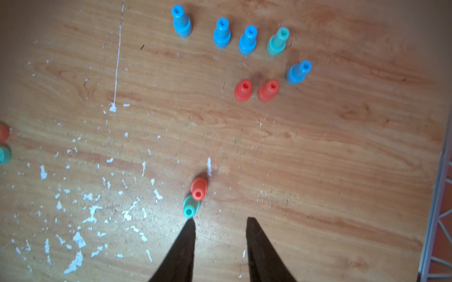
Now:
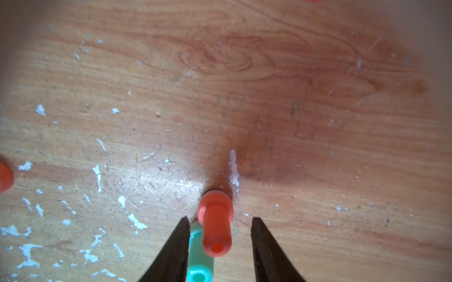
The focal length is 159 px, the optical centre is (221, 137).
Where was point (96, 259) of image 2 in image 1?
[130, 218]
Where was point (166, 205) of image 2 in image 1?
[174, 185]
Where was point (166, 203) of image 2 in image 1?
[174, 184]
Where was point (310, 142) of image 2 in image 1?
[244, 156]
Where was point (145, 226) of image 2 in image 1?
[161, 197]
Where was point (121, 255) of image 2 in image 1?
[145, 216]
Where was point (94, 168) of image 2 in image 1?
[142, 163]
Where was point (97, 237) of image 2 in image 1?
[134, 203]
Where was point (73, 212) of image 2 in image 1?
[126, 187]
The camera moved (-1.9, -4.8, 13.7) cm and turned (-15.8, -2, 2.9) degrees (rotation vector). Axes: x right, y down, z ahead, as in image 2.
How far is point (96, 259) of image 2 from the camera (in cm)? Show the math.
Match in image 1: (130, 218)
Lens distortion: small, but non-square pixels can throw off triangulation
Depth by eye ≈ 13.8 cm
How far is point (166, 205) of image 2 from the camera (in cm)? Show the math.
Match in image 1: (174, 185)
Lens distortion: small
Without the rotation = (174, 185) rotated by (15.8, 2, -2.9) degrees = (183, 142)
Shift in y = 142 - 205 = -63 px
Pixels from centre = 142 - 137 = 5 px
Depth = (focal length · move down - pixels from centre · move ahead) / shift = (159 · (-4.8) - 5 · 13.7) / (-63) = (-763.2 - 68.5) / (-63) = -831.7 / (-63) = 13.2 cm
